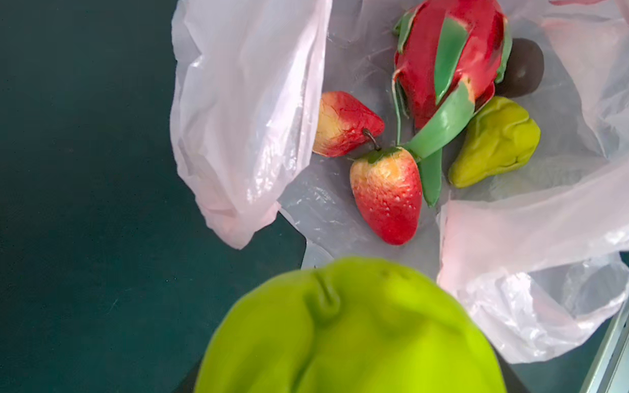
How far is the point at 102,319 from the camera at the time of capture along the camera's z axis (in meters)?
0.25

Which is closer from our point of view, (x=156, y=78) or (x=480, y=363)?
(x=480, y=363)

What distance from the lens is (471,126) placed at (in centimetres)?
29.9

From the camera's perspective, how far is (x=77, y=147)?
0.866 feet

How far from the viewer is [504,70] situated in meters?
0.29

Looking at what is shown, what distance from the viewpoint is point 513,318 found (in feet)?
0.53

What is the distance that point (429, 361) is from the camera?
0.06 meters

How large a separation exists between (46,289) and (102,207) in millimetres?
56

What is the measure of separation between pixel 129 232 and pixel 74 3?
0.594 ft

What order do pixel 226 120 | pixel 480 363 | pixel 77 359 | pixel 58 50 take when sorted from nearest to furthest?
pixel 480 363 < pixel 226 120 < pixel 77 359 < pixel 58 50

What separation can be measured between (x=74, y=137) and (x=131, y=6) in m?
0.11

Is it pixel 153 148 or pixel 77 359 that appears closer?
pixel 77 359

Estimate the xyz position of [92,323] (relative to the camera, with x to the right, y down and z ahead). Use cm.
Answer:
(-14.2, 7.6, 24.6)

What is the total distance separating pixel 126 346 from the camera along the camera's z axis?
0.25 meters

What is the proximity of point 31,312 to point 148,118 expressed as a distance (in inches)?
5.47

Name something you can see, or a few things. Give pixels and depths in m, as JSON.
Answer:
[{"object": "dragon fruit", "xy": [455, 43], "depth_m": 0.248}, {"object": "dark round fruit", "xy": [523, 67], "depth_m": 0.311}, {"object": "red strawberry", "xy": [385, 202], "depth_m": 0.258}]

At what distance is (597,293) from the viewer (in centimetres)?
14.5

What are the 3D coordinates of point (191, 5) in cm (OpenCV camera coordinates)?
(-5.7, -8.4, 15.9)
